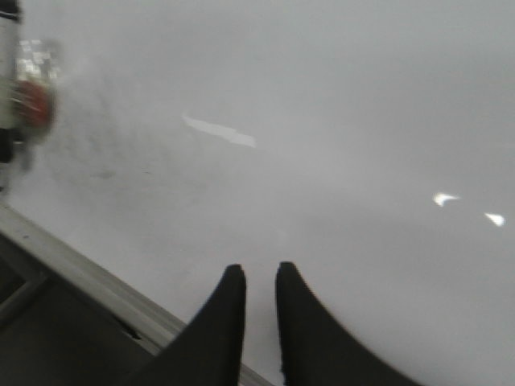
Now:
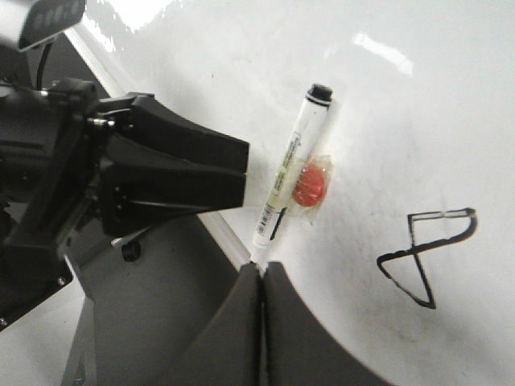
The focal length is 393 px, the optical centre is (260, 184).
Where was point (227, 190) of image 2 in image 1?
moved
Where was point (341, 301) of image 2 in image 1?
[74, 178]
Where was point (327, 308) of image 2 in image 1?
[66, 193]
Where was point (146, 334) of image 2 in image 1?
out of view
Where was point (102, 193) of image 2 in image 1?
moved
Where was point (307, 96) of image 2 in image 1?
out of view
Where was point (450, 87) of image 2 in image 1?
out of view
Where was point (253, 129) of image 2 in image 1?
out of view
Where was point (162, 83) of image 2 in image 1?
out of view
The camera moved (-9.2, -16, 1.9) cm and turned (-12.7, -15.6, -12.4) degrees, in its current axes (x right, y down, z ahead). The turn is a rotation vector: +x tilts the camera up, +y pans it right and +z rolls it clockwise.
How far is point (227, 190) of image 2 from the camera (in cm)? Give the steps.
Match in image 1: it moved, so can't triangulate
Depth by eye: about 21.3 cm
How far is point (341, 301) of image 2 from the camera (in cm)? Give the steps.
Match in image 1: (74, 178)
Lens distortion: small
With the camera's turn undone = (74, 178) rotated by (12.7, 15.6, 12.4) degrees = (202, 66)
Shift in y = 66 - 301 = -235 px
Pixels from centre = 66 - 184 = -118 px
Depth = (focal length * move down - pixels from centre * move ahead) / shift = (393 * (-16) - (-118) * 1.9) / (-235) = (-6288 - (-224.2)) / (-235) = -6063.8 / (-235) = 25.8 cm
